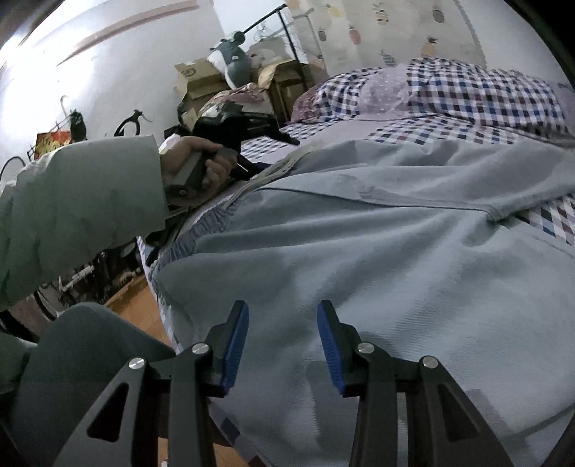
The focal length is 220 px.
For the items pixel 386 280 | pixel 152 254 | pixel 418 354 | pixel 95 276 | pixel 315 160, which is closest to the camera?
pixel 418 354

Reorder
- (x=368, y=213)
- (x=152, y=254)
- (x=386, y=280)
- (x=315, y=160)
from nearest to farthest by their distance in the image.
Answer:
(x=386, y=280) < (x=368, y=213) < (x=315, y=160) < (x=152, y=254)

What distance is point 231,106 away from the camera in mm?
320

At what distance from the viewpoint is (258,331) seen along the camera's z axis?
6.38 inches

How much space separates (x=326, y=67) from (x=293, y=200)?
5.044ft

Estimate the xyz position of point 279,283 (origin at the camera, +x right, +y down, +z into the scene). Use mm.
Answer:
(-4, 28, 185)

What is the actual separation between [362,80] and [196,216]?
0.90 meters

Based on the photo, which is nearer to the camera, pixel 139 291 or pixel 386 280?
pixel 386 280

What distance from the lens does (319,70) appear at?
118.3 cm

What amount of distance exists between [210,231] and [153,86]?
6.522 feet

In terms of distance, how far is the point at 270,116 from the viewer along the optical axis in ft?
1.00

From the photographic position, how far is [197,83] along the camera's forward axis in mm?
1194

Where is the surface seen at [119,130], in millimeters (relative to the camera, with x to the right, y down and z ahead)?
(-989, -725, 922)

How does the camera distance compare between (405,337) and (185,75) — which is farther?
(185,75)

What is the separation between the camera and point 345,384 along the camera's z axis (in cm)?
6.0

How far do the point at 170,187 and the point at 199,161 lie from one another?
0.179ft

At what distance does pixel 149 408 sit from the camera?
0.05 metres

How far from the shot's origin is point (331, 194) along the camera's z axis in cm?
23.4

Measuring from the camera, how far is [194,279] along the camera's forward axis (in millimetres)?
223

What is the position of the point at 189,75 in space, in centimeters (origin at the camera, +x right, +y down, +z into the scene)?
(-69.4, -129.1, 115.0)

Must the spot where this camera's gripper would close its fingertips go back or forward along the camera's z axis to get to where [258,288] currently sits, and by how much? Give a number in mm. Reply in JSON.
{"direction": "forward", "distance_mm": 61}

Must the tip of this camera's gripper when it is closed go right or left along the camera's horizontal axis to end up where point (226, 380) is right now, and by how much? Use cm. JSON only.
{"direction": "left", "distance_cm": 2.0}

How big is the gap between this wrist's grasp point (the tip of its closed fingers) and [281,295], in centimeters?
4.7

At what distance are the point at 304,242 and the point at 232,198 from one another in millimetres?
137

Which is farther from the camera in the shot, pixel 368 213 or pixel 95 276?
pixel 95 276

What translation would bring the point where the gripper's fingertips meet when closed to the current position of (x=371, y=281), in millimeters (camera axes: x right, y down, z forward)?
(61, -14, 20)

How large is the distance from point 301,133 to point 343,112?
232mm
